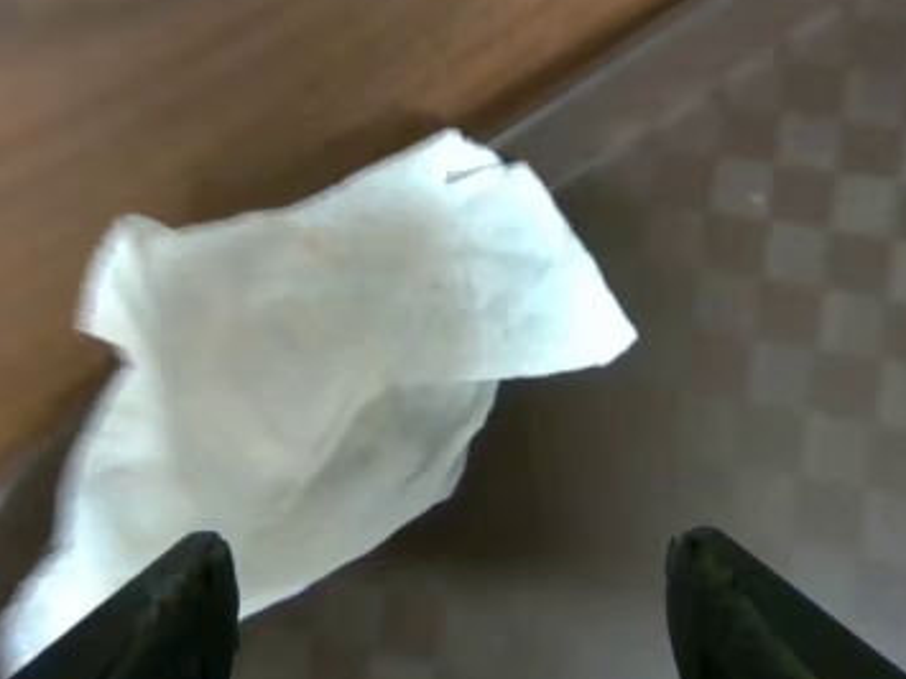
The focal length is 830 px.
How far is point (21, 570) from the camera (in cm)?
16.9
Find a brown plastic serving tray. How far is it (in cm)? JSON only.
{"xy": [902, 167], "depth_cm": 17.2}
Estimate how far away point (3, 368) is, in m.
0.190
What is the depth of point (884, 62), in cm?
17.8
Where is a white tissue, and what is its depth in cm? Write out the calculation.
Position in the image: (320, 325)
Endpoints: (240, 216), (335, 569)
Apparent size = sqrt((335 - 240)**2 + (569 - 216)**2) = 366 px
Real size ~ 6.7 cm
Depth = focal length * real size / apparent size = 830 * 6.7 / 366 = 15.2 cm
